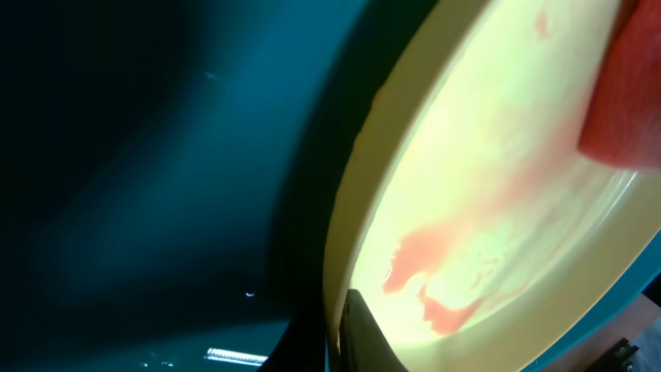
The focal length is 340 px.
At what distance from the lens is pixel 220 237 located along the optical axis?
0.072 metres

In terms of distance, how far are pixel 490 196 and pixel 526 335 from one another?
10.4cm

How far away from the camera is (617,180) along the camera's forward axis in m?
0.161

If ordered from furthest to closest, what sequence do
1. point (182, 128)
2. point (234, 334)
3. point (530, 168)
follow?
point (530, 168) > point (234, 334) > point (182, 128)

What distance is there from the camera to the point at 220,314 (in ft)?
0.271

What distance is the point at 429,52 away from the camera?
7.0 centimetres

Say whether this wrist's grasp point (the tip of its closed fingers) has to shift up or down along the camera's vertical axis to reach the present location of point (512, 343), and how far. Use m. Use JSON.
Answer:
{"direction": "down", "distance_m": 0.045}

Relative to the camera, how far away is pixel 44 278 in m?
0.061

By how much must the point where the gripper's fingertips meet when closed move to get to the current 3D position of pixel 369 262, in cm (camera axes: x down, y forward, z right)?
(-1.2, 0.2, 1.2)

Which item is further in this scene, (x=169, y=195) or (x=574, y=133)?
(x=574, y=133)

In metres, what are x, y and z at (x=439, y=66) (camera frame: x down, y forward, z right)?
(-0.025, 0.069, 0.022)

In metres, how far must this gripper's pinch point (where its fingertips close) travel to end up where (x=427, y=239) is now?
0.037

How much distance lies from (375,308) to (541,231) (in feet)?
0.291

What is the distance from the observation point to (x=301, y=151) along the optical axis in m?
0.071

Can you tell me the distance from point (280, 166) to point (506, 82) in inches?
2.59

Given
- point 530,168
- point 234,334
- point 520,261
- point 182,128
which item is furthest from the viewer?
point 520,261

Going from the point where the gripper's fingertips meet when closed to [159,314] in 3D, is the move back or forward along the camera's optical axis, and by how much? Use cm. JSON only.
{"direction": "back", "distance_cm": 2.0}

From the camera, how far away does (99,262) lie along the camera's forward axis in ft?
0.210

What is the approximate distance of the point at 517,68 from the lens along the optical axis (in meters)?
0.090

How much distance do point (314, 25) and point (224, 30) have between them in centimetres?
1.6

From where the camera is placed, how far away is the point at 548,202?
13.6cm

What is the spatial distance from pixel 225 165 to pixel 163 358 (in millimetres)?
53

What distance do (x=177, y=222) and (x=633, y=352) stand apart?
2.423 feet

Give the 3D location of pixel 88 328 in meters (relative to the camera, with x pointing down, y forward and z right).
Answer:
(0.029, 0.069, -0.051)

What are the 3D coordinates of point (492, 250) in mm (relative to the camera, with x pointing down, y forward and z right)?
(25, 132, 63)

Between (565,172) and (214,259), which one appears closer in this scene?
(214,259)

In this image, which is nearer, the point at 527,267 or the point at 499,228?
the point at 499,228
